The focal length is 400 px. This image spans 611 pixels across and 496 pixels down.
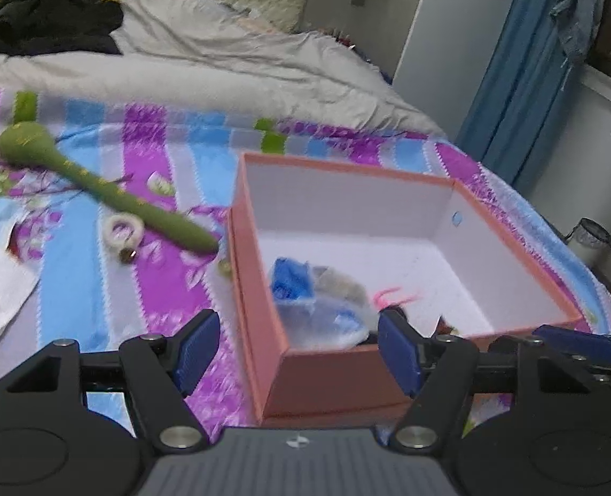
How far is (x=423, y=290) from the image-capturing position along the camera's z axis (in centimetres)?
53.6

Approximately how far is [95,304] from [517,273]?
497 mm

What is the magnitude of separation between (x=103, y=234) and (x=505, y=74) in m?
2.497

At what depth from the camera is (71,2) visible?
2.591 ft

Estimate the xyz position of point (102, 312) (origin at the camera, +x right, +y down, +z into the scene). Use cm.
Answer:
(-20.9, 6.9, 37.3)

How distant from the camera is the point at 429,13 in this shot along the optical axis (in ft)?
5.706

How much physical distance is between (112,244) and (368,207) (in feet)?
1.163

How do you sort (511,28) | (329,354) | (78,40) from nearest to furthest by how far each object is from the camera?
(329,354) → (78,40) → (511,28)

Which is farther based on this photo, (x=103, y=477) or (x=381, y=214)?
(x=381, y=214)

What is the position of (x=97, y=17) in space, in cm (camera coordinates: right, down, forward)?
(-57.5, -62.7, 85.5)

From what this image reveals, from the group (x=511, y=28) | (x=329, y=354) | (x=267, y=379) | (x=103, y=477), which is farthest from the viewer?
(x=511, y=28)

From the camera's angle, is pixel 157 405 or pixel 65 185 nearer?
pixel 157 405

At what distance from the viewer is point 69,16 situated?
0.776 metres

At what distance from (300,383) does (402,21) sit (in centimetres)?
207.1

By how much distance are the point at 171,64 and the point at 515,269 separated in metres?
0.738

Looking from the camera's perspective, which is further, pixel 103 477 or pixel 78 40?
pixel 78 40

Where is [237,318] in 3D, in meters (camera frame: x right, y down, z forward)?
(-0.070, 0.073, 0.406)

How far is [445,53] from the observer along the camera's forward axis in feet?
6.456

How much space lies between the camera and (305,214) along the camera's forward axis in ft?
1.831

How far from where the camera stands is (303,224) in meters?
0.568

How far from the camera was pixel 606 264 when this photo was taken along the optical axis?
181.0cm

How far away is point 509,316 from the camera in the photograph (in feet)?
1.532

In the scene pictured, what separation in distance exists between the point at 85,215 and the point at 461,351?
51.6cm
